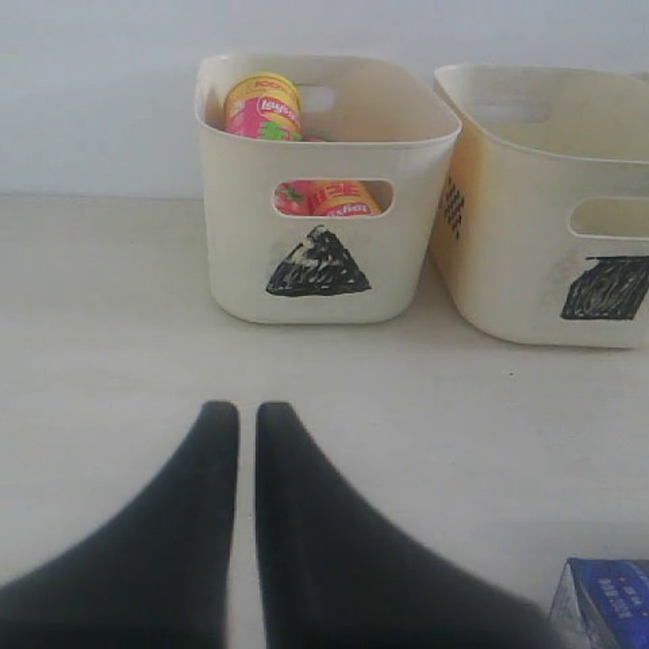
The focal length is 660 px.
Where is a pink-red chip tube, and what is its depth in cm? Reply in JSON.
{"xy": [262, 104], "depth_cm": 56.1}
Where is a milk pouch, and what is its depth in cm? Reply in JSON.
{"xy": [629, 602], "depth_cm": 25.9}
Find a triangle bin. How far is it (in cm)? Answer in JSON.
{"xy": [319, 262], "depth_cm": 45.4}
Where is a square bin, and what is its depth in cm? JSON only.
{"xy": [613, 287], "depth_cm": 44.4}
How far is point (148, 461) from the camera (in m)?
0.375
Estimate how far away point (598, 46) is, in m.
0.621
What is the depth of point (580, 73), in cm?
60.1
